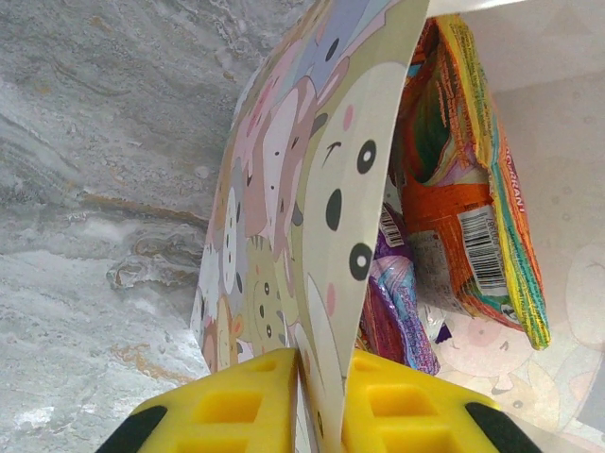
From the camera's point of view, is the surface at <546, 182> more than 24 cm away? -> nope
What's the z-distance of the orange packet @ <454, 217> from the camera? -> 16.2 cm
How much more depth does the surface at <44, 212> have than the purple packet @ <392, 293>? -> 9.6 cm
